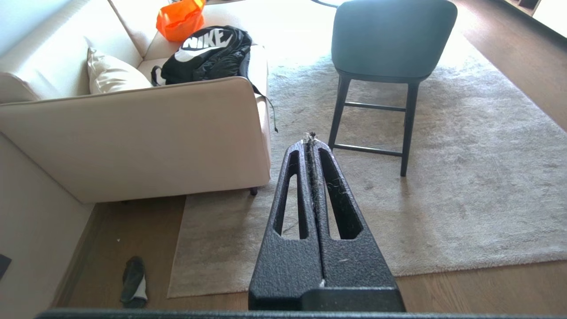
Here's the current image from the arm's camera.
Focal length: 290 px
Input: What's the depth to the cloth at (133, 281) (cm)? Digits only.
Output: 112.2
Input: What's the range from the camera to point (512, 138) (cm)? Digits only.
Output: 147.0
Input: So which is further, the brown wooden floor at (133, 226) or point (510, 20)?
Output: point (510, 20)
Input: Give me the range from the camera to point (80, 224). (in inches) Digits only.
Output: 49.0
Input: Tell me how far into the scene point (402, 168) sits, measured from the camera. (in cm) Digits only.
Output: 135.0
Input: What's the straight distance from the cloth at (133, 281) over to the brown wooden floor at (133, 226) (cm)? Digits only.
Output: 29.5
